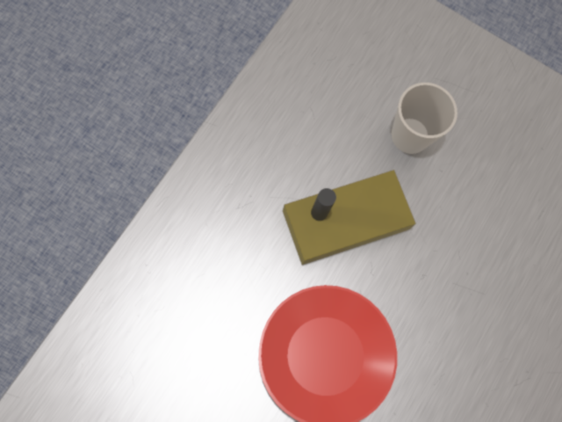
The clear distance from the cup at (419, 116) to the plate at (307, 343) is 0.183 m.
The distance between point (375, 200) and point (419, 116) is 0.129 m.
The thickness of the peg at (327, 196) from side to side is 0.020 m.
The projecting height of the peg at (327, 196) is 0.062 m.
